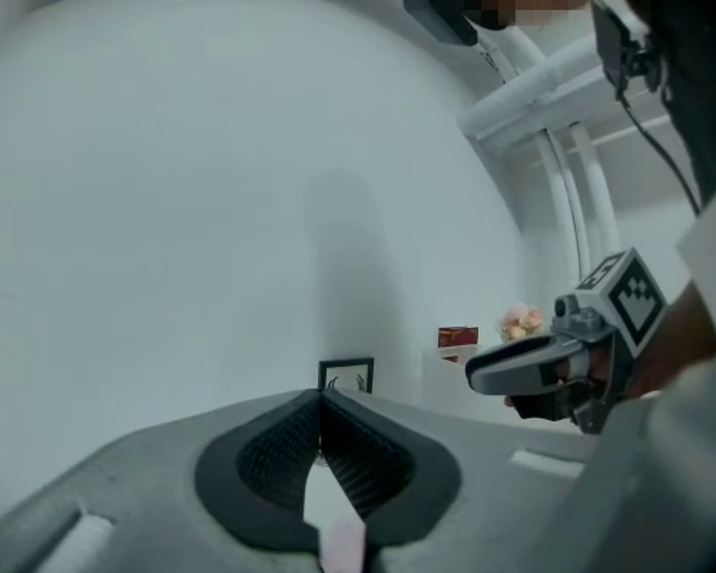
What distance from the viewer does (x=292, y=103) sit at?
0.51m

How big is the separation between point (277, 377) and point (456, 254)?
2.439ft

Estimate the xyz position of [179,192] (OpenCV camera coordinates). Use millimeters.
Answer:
(-392, -218, 366)

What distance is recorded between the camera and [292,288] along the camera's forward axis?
493 millimetres

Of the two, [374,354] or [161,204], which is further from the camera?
[374,354]

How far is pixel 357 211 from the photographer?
23.46 inches

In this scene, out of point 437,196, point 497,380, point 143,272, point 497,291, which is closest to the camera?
point 497,380

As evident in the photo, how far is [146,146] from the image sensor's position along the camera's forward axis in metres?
0.32

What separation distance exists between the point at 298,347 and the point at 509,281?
1.08 metres

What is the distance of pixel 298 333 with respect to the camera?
49.4cm

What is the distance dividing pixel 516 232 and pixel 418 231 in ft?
2.71

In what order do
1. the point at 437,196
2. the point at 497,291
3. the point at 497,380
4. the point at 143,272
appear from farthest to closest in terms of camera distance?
the point at 497,291 > the point at 437,196 > the point at 143,272 > the point at 497,380

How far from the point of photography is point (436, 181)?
0.79m

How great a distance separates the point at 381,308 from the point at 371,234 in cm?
21.4

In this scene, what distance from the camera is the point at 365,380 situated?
56.2cm

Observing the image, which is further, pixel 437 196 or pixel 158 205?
pixel 437 196

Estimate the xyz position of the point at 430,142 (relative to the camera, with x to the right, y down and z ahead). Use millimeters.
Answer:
(313, -589, 800)

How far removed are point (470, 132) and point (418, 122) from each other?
0.38 metres

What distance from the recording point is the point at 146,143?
316mm

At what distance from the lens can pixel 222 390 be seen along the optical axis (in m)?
0.40

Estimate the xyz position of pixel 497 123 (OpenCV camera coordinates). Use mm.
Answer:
(720, -795, 864)

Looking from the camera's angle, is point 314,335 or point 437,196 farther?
point 437,196

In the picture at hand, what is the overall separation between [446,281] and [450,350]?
240mm
